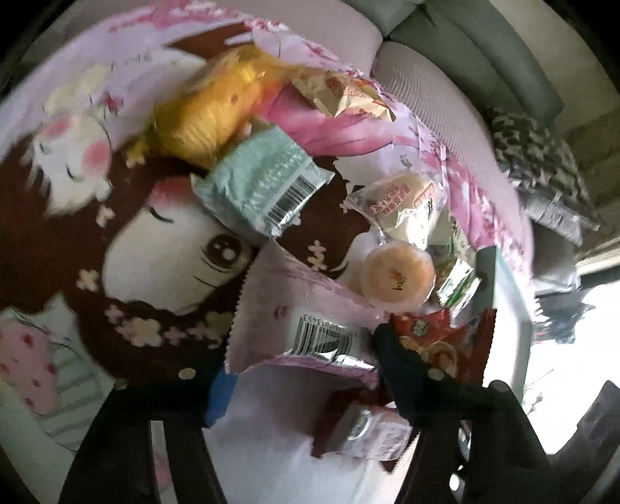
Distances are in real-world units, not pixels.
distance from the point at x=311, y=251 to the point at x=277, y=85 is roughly 11.7 cm
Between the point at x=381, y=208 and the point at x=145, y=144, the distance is 15.5 cm.
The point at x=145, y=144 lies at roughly 10.5 cm from the camera.
